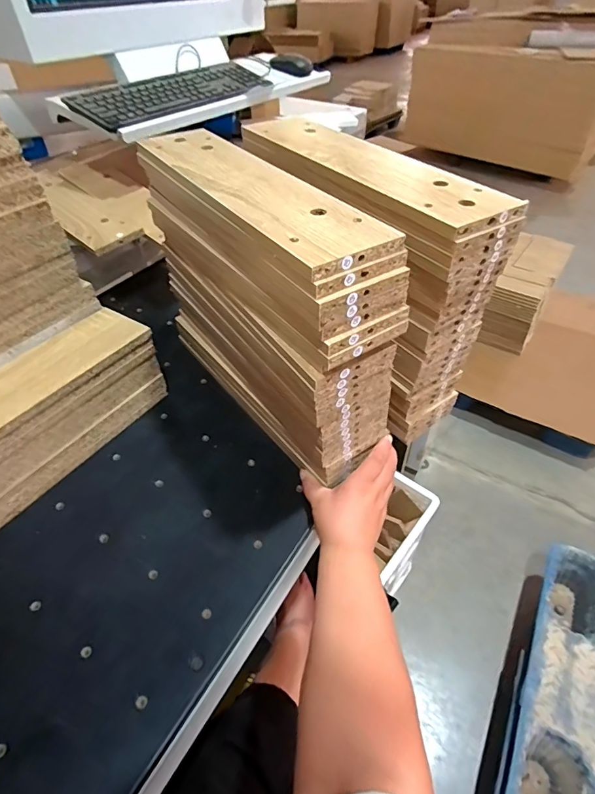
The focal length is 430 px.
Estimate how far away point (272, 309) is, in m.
0.462
